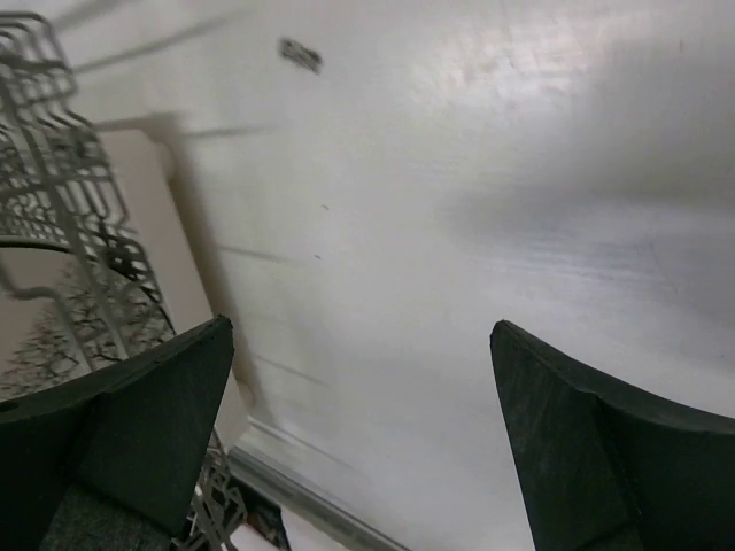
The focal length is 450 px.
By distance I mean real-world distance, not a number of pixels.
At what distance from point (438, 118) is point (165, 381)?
147 mm

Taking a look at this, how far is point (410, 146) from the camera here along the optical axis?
206 millimetres

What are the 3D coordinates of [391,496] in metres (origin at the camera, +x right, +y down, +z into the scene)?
(0.011, 0.180, 0.359)

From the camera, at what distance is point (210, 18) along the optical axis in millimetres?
245

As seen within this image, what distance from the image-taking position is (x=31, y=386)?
0.302 m

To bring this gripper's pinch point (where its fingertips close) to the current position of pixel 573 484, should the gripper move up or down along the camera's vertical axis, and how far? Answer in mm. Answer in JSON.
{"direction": "down", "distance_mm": 22}

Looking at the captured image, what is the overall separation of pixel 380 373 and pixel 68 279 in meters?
0.217

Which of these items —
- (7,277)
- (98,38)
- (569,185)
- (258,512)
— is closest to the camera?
(569,185)

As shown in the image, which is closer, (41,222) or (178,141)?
(41,222)

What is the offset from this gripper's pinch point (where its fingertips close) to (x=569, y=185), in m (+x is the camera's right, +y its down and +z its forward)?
(0.079, -0.052, 0.023)

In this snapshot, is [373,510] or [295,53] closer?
[295,53]

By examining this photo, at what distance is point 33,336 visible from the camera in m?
0.295

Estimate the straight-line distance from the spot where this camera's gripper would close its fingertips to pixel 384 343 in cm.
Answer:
13.3

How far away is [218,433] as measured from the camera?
0.394 meters

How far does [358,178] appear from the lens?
233mm

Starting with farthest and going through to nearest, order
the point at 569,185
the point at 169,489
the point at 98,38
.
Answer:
the point at 98,38, the point at 569,185, the point at 169,489

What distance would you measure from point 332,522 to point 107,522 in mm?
429

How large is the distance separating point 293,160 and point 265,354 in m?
0.185

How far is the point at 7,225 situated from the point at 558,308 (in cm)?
32.2

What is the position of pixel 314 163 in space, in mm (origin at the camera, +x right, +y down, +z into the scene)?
(-35, -60, 247)

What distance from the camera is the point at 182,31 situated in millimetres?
263

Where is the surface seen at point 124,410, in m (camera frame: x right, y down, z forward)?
(-0.049, 0.027, 0.087)

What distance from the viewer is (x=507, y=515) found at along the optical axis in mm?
283

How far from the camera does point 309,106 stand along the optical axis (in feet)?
0.758

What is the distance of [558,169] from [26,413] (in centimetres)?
17.2

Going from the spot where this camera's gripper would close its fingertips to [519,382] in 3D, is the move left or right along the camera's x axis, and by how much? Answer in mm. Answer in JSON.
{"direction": "right", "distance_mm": 44}

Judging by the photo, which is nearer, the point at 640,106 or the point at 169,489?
the point at 169,489
